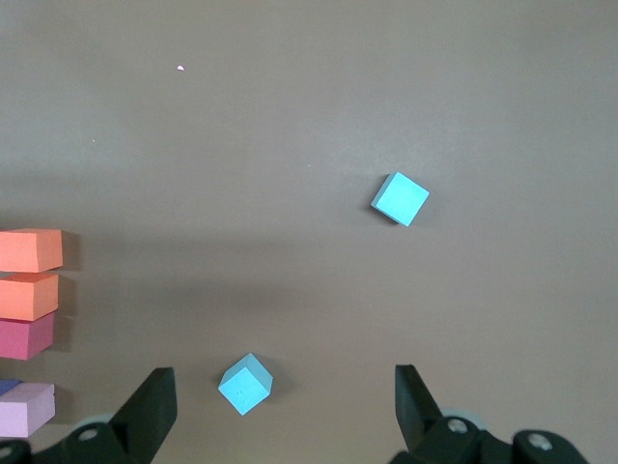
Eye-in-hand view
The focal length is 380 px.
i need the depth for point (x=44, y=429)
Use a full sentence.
From the look of it, point (x=44, y=429) is 0.671 meters from the camera.
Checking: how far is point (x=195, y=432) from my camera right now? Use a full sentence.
Seen from the camera, point (x=195, y=432) lies at a depth of 0.668 meters.
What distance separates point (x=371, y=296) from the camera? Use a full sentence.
Looking through the camera, point (x=371, y=296) is about 0.637 meters away.
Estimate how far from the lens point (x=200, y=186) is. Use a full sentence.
Relative to the camera, point (x=200, y=186) sits at a depth of 0.619 meters.
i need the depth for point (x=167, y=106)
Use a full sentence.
Along the camera's viewing axis, point (x=167, y=106) is 0.605 meters out.
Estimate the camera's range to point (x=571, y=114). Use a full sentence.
Along the camera's viewing axis, point (x=571, y=114) is 0.596 meters out.
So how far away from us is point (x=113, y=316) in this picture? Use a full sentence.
The distance between the camera and point (x=113, y=316) comes out to 0.646 meters.
